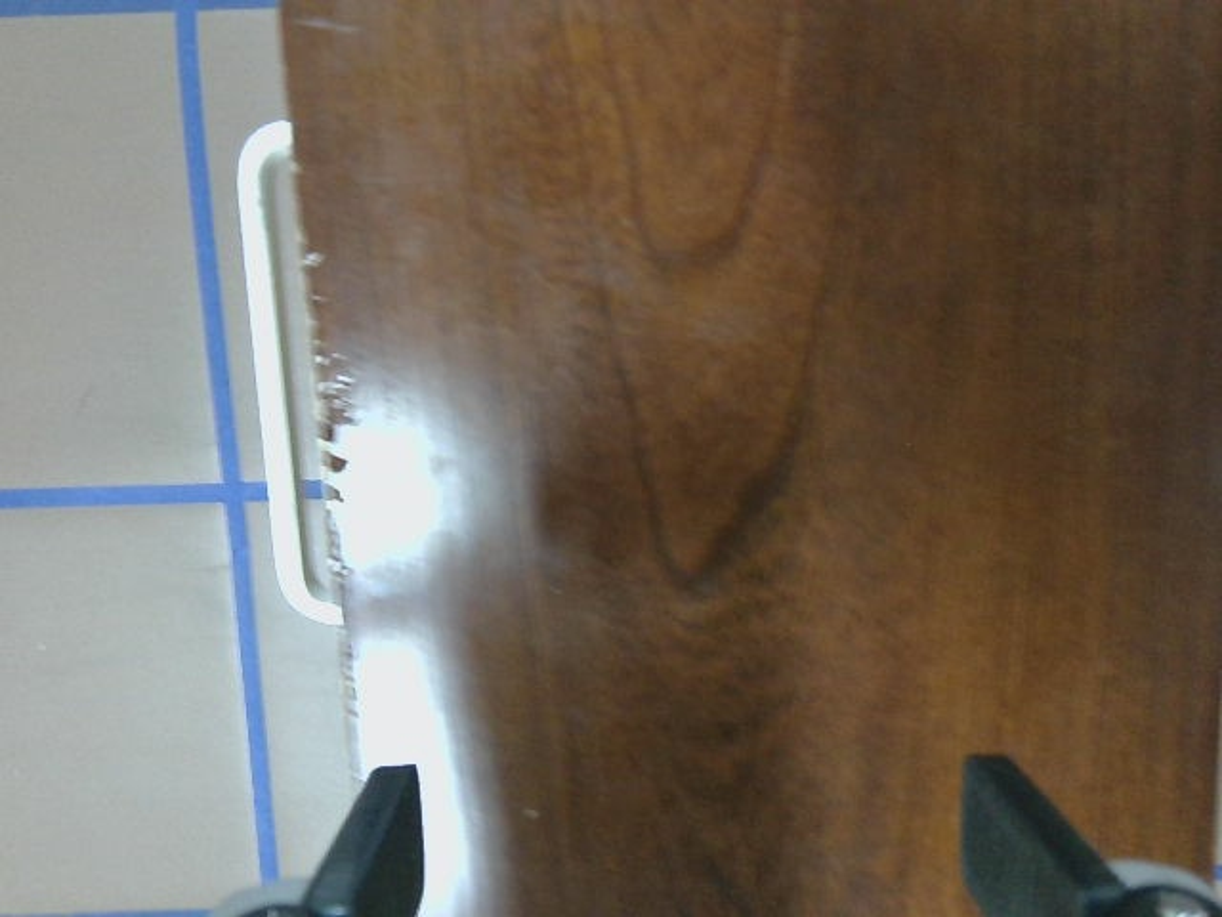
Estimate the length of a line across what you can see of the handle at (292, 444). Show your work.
True size ≈ 16.6 cm
Edge pixels: (260, 129), (310, 617)
Size in pixels = √((310 − 260)² + (617 − 129)²) = 491 px
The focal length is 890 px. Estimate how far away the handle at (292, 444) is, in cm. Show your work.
Distance from the camera = focal length × true size / size in pixels = 890 × 16.6 / 491 = 30.1 cm
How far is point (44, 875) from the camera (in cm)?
49.0
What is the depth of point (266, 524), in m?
0.468
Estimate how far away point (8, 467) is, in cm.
46.2
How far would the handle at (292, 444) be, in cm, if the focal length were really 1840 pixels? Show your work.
Distance from the camera = focal length × true size / size in pixels = 1840 × 16.6 / 491 = 62.2 cm
